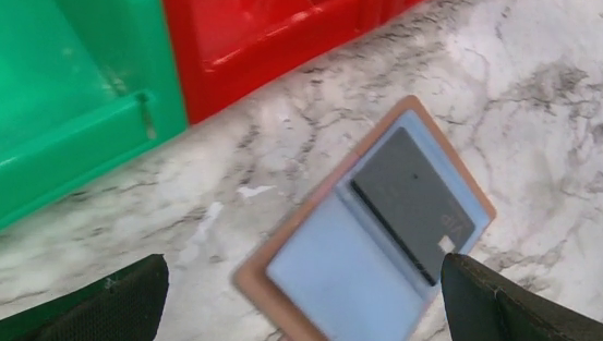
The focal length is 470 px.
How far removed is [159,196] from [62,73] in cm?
6.6

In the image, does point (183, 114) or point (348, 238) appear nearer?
point (183, 114)

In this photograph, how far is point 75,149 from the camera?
0.175 m

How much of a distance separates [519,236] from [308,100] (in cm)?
18.8

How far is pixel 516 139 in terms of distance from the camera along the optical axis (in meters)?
0.344

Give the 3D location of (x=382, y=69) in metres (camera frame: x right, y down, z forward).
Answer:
(0.050, -0.062, 0.296)

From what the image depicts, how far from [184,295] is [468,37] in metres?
0.256

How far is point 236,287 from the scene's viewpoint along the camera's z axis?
0.235 meters

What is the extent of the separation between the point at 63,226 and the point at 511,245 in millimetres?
281

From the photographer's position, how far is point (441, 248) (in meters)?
0.285

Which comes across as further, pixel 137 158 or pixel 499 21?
pixel 499 21

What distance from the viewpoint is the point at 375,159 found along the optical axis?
0.273m

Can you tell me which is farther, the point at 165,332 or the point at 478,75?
the point at 478,75

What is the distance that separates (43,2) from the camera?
212 millimetres

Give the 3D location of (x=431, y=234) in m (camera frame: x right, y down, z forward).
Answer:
(0.079, 0.039, 0.283)

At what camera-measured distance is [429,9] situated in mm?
321

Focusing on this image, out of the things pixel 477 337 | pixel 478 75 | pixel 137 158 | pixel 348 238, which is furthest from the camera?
pixel 478 75

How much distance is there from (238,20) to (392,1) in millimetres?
80

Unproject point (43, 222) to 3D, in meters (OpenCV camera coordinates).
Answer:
(-0.108, 0.022, 0.202)

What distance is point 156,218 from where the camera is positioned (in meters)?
0.223

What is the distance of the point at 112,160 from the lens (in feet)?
0.616

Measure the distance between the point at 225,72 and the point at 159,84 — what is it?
0.031 metres

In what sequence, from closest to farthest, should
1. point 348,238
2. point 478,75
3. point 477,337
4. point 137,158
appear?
point 477,337 < point 137,158 < point 348,238 < point 478,75
